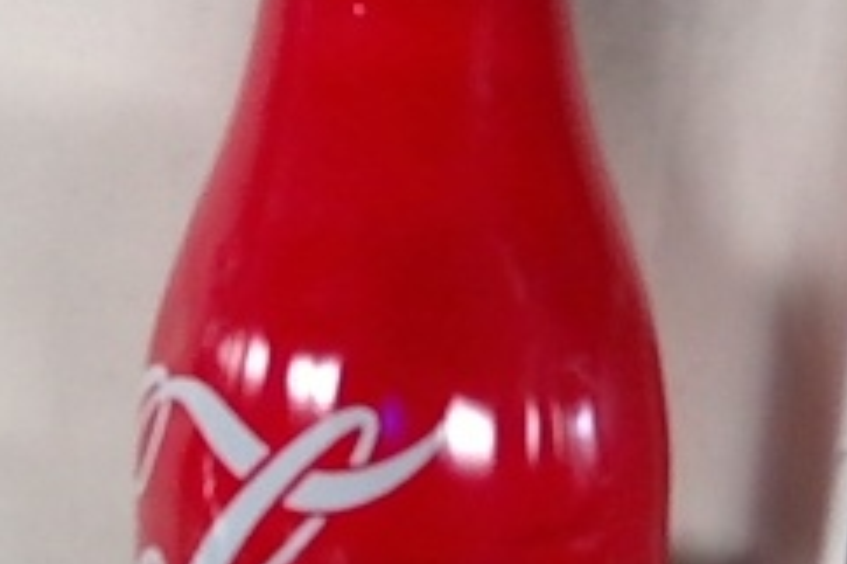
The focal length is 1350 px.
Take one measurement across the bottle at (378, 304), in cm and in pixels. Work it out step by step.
Real size ≈ 4.7 cm
Opposite edges: (162, 304), (645, 304)
Size in the image = 645 − 162 = 483 px
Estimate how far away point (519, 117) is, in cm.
12.5
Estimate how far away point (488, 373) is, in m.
0.12
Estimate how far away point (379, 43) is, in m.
0.12
